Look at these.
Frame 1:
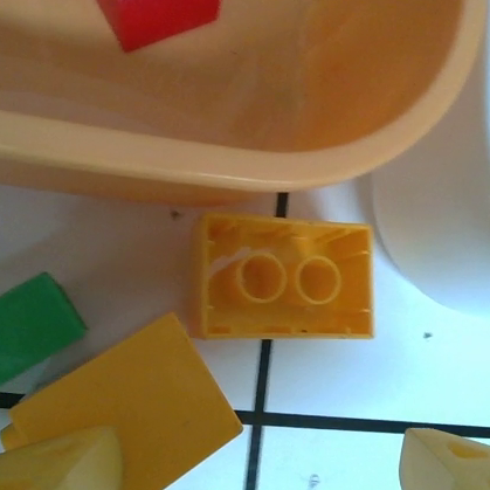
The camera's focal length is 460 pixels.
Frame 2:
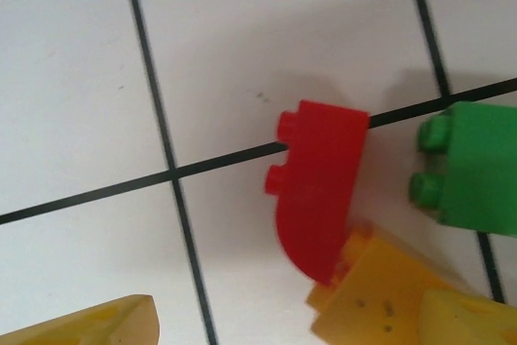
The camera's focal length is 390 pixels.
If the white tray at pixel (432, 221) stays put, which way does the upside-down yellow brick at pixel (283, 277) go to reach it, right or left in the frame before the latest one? Right
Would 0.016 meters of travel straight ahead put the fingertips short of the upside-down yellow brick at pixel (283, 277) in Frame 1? Yes
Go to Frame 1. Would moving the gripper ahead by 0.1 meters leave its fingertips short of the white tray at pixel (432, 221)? No
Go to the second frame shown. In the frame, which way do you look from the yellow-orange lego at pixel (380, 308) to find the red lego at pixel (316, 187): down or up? Up
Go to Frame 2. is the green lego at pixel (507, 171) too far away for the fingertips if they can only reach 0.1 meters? No
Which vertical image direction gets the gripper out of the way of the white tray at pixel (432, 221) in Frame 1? Down
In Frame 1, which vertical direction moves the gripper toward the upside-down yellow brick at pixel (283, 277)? Up
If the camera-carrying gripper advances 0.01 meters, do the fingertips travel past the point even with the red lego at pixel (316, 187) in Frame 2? No
